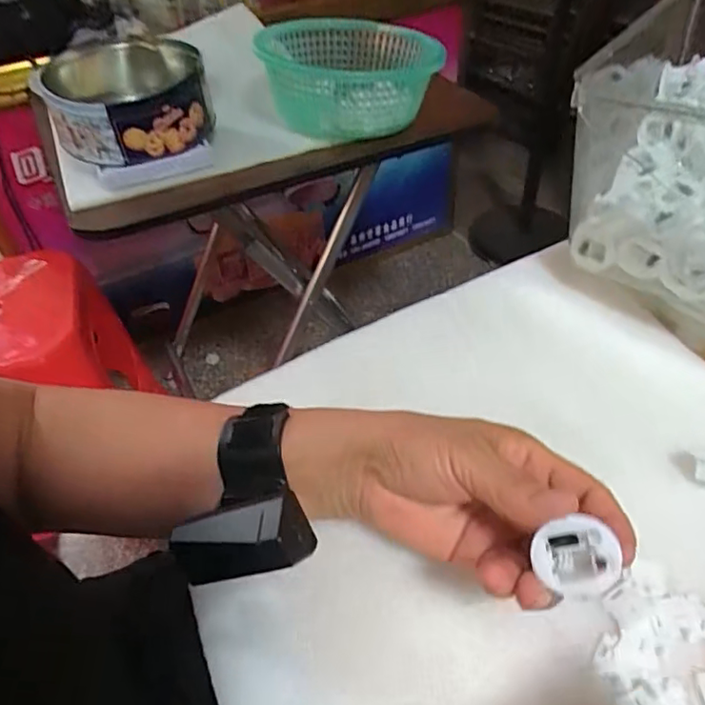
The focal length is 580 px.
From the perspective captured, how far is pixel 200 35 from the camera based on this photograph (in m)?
1.14

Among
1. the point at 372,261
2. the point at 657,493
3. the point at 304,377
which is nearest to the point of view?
the point at 657,493

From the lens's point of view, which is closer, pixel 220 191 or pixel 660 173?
pixel 660 173

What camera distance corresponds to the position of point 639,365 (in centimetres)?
41.1

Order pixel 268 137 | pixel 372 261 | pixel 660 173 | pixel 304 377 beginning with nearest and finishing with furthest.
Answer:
pixel 304 377 → pixel 660 173 → pixel 268 137 → pixel 372 261

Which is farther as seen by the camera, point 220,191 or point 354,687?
point 220,191

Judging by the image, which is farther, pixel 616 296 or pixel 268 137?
pixel 268 137

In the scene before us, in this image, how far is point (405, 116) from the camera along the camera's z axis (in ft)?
2.56

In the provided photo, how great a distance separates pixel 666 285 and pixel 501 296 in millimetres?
111

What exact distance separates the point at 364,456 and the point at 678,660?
0.17m

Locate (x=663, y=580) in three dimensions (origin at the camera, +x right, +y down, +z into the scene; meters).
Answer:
(0.161, 0.118, 0.300)

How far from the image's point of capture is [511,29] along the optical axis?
2.31 meters

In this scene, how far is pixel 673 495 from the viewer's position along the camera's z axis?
340mm

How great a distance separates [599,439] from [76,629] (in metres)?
0.34

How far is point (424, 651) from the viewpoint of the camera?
286 mm

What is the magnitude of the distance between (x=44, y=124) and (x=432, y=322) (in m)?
0.71

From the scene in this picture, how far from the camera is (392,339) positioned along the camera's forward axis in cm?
42.7

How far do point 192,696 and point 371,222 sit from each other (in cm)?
146.6

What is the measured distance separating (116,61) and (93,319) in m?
0.57

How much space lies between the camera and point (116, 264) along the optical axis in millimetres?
1544

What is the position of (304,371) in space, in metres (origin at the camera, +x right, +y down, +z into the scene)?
(-0.034, 0.013, 0.411)

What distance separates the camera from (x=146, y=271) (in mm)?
1543

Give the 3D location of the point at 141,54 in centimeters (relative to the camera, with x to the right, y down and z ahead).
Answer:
(-28.8, -40.6, 78.4)
